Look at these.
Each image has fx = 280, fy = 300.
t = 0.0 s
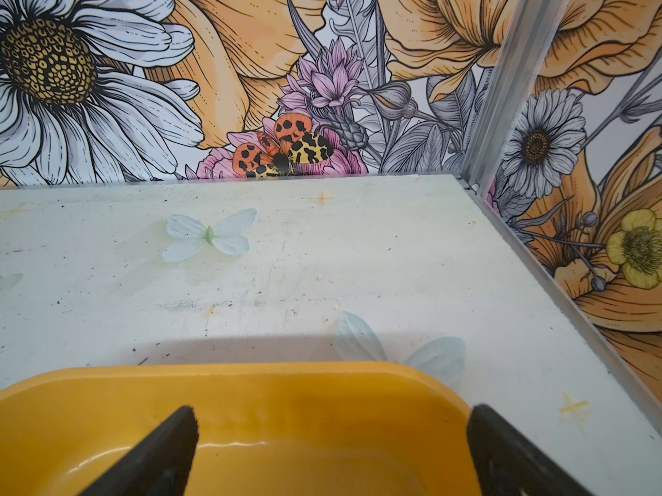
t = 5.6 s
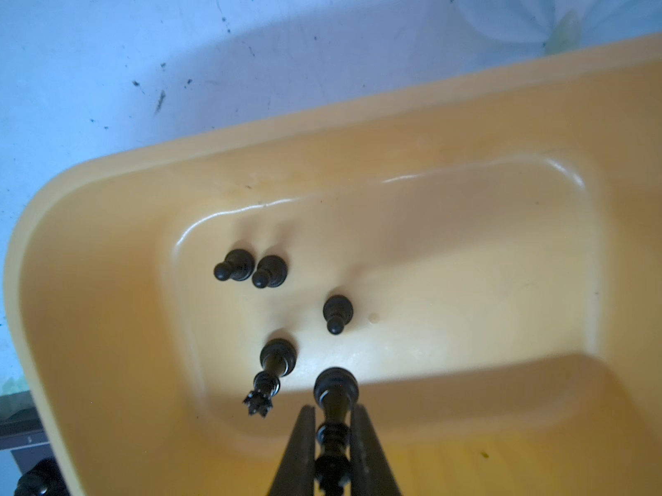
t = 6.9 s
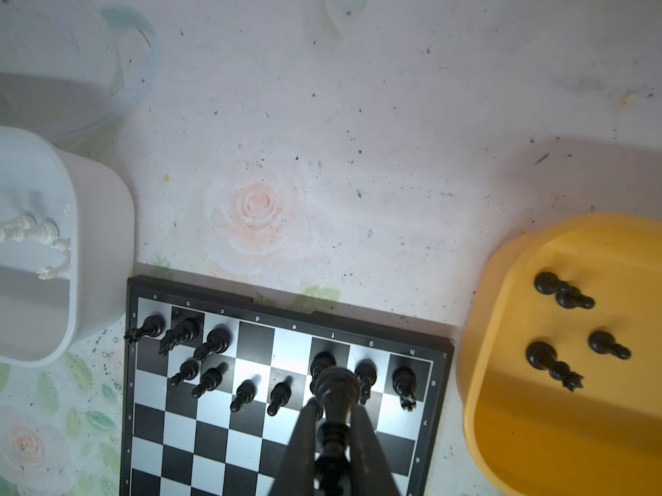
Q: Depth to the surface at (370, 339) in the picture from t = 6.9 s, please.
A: Depth: 8.5 inches.
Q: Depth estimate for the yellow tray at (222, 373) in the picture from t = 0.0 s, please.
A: I'd say 5.2 inches.
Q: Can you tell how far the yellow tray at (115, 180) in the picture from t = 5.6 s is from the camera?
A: Around 3.3 inches.
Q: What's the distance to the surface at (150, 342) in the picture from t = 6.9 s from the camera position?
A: About 9.8 inches.
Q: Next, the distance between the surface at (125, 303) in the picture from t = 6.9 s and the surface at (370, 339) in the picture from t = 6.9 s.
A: It's about 8.8 inches.
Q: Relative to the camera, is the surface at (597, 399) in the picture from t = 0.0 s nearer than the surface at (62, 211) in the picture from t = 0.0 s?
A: yes
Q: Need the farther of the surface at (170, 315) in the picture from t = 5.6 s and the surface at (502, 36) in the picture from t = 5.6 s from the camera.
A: The surface at (170, 315) in the picture from t = 5.6 s, by depth.
